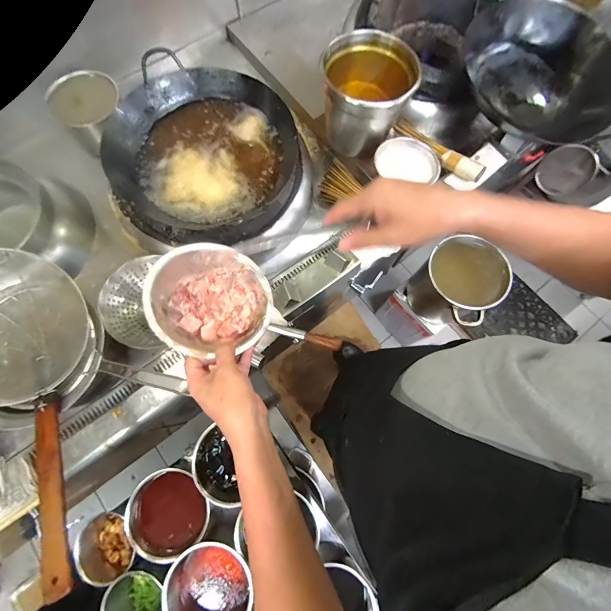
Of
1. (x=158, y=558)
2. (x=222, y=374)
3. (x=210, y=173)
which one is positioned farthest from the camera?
(x=210, y=173)

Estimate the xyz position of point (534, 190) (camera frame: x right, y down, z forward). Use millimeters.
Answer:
(995, -501, 1335)

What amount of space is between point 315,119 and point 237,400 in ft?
2.903

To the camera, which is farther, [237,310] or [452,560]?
[237,310]

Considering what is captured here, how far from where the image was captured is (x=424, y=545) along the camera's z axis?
0.681ft

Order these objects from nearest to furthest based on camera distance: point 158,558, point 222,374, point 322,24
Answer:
point 222,374 → point 158,558 → point 322,24

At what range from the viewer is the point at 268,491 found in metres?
0.324

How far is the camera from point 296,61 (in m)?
0.999

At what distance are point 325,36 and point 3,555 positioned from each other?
2169 mm

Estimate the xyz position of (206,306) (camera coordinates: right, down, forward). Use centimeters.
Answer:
(-15.2, 0.1, 47.5)

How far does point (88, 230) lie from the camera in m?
0.861

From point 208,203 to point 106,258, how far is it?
351mm

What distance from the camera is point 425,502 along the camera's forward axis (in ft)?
0.762

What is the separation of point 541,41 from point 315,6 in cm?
71.6

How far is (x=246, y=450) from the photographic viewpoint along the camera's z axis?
0.330 m

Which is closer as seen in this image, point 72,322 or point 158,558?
point 158,558

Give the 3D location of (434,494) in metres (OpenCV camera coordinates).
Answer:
(0.097, 0.142, 0.231)

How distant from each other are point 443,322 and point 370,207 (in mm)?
967

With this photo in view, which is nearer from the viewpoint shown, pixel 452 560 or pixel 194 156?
pixel 452 560

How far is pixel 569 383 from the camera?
222 millimetres

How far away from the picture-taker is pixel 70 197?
84.1 centimetres

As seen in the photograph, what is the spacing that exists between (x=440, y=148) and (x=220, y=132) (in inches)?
23.00

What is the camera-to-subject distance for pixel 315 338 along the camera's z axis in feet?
2.302
